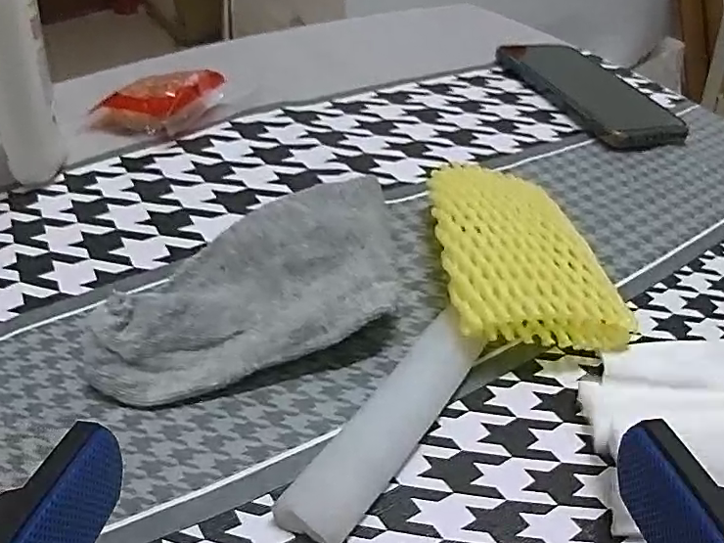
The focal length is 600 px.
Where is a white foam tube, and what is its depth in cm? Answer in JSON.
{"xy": [343, 480], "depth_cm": 16.8}
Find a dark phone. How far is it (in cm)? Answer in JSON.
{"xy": [577, 82], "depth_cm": 41.7}
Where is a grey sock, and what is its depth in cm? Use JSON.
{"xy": [300, 272], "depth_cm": 23.3}
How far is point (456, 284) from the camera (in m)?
0.220
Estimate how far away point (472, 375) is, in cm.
21.5
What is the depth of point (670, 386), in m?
0.201
